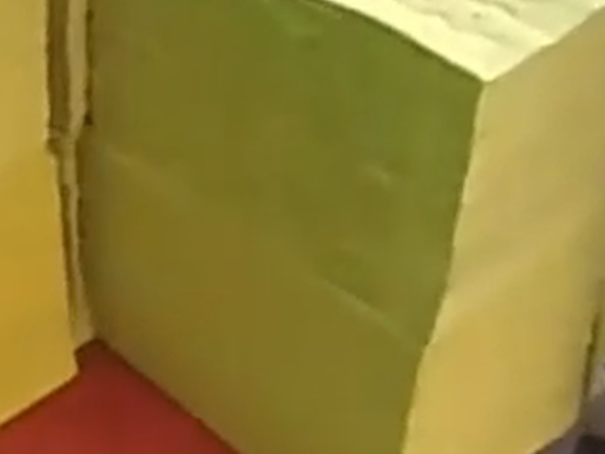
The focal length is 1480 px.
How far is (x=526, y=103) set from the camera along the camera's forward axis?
45.5cm

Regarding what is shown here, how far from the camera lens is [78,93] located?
1.800ft

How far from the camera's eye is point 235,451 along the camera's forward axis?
1.877 feet

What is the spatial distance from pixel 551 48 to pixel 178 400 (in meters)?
0.226

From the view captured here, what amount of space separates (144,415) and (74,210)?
0.279 feet

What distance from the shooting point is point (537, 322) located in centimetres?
55.0

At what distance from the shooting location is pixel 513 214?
0.486 meters

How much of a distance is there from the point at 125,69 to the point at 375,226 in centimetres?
11.7

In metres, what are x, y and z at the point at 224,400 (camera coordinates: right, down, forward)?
(-0.030, 0.066, 0.574)

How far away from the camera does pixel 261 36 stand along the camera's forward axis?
46.9 centimetres

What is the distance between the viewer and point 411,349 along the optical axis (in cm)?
49.0

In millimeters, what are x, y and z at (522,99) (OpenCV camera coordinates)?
(65, -38, 452)

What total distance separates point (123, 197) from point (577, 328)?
0.178 meters

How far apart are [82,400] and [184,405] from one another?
0.041 meters

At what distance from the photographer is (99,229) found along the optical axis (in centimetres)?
58.2

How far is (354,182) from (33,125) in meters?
0.124

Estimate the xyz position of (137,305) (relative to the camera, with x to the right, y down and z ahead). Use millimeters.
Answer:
(-66, 31, 591)

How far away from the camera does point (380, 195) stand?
1.526ft
